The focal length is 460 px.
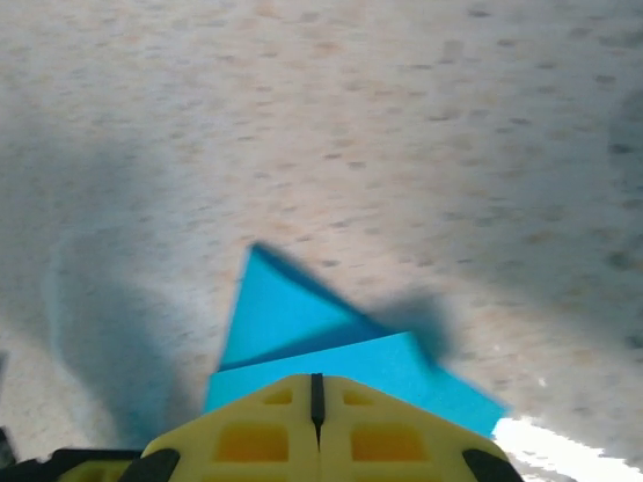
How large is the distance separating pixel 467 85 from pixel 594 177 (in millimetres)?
35

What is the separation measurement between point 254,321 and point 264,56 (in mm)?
89

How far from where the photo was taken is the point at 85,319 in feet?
0.80

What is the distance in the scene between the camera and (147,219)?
0.632 feet

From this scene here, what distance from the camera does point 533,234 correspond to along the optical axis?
104 mm

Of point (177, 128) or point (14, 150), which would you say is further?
point (14, 150)

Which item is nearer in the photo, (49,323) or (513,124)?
(513,124)

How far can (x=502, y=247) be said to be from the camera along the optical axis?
0.11 meters

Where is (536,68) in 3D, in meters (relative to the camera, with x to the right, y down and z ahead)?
(0.047, -0.037, 0.097)

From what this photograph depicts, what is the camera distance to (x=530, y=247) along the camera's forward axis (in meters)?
0.10

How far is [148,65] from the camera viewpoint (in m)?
0.17

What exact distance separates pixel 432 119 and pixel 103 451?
0.632ft

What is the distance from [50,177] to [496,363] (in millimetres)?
238

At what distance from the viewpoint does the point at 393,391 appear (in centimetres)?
13.0

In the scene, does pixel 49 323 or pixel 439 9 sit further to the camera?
pixel 49 323

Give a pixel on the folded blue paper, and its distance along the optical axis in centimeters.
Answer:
[289, 314], 15.1 centimeters

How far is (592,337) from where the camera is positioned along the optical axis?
0.10m

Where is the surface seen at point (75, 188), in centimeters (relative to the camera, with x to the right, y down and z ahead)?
(-12.4, -2.7, 22.6)
